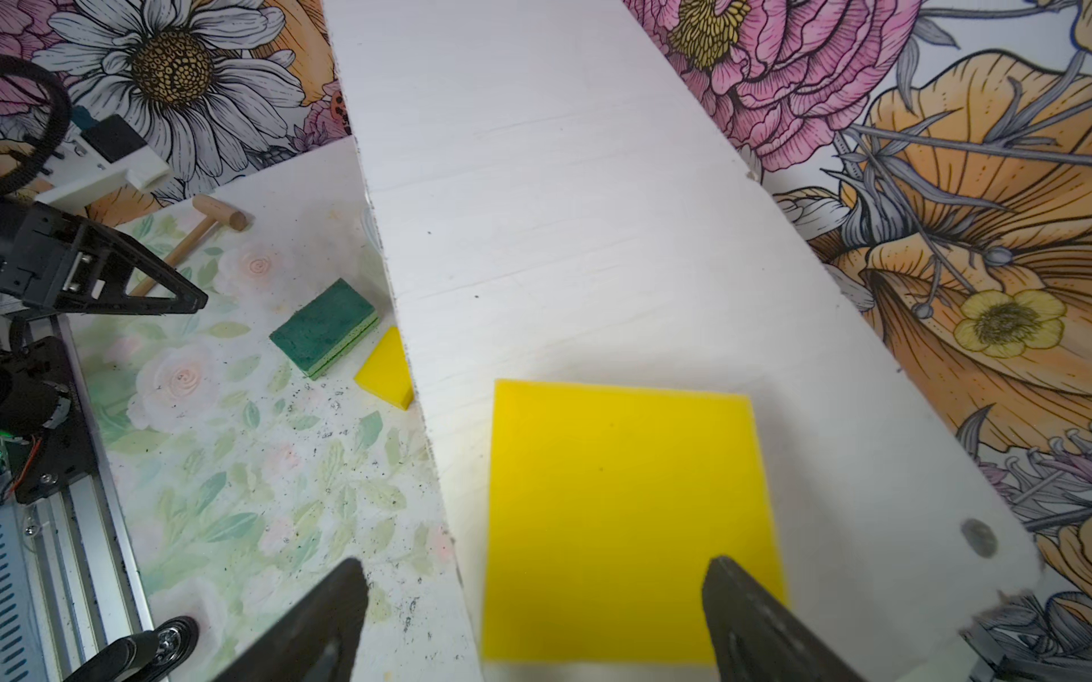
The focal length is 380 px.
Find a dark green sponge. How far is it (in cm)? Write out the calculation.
Position in the image: (324, 330)
Edge pixels: (306, 305), (346, 350)
Size in the image = √((346 - 306)² + (350 - 305)²) = 60 px
Real size ≈ 7.7 cm
Depth = focal length · real size / size in the image = 380 · 7.7 / 60 = 48.8 cm
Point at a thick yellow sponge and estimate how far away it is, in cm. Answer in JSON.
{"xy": [384, 379], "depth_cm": 48.4}
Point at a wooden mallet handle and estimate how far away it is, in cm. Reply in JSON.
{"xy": [225, 214], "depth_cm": 57.8}
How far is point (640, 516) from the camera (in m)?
0.108
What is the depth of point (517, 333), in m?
0.159
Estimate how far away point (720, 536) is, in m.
0.108
